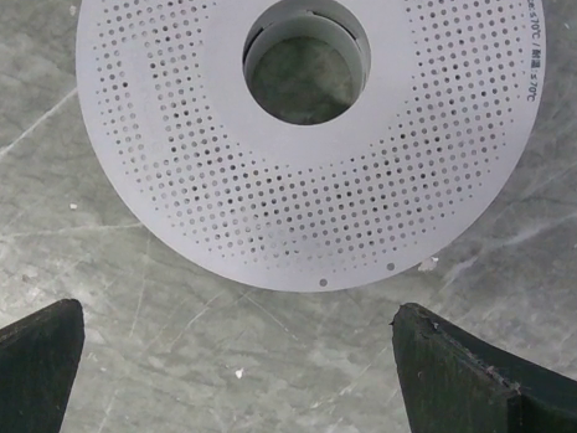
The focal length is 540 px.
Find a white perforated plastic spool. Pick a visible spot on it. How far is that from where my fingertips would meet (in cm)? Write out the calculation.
Where the fingertips would meet: at (237, 314), depth ≈ 14.9 cm
White perforated plastic spool: at (300, 206), depth ≈ 23.4 cm
Forward = object depth − fingertip depth = 23.4 − 14.9 = 8.5 cm
Right of the fingertips ≈ 2.4 cm
Down from the fingertips ≈ -3.6 cm
Straight-line distance = √(forward² + right² + down²) = √(8.5² + 2.4² + (-3.6)²) = 9.5 cm
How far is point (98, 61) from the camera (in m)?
0.232
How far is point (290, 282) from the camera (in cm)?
23.7
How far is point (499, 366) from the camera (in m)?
0.092
